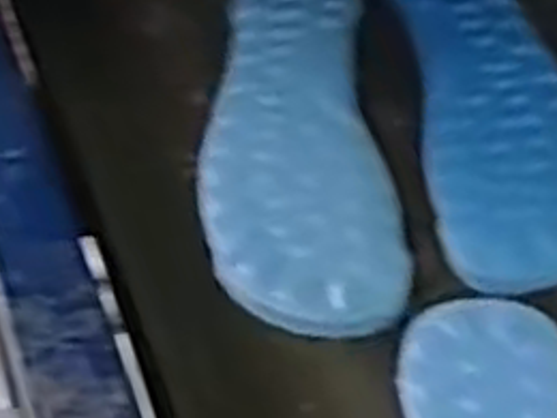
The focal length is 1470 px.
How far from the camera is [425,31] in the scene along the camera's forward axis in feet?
2.39

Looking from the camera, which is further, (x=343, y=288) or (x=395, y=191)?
(x=395, y=191)

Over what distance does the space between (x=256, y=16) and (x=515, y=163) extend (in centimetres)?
16.6

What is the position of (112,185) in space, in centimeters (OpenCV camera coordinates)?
(-7.6, -1.1, 67.4)

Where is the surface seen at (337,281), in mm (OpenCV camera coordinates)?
(24, 29, 596)

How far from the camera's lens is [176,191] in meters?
0.67

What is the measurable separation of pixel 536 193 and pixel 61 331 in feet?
0.70

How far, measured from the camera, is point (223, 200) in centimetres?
64.2

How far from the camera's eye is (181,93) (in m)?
0.69

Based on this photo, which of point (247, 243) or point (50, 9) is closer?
point (247, 243)

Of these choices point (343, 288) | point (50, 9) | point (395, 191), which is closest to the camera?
point (343, 288)

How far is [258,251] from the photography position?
61.6 cm

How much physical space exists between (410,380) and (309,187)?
0.10 meters

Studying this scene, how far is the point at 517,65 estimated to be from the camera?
2.308ft

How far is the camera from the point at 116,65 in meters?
0.72

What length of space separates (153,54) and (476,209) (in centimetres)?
19.1

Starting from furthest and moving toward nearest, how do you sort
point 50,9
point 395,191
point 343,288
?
1. point 50,9
2. point 395,191
3. point 343,288

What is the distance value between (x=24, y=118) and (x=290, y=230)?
6.00 inches

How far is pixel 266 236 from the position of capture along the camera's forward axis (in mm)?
618

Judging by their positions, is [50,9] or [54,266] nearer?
[54,266]

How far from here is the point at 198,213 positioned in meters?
0.64

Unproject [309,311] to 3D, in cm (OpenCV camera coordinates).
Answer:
(1.3, 4.1, 59.5)

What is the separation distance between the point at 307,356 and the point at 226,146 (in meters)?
0.12
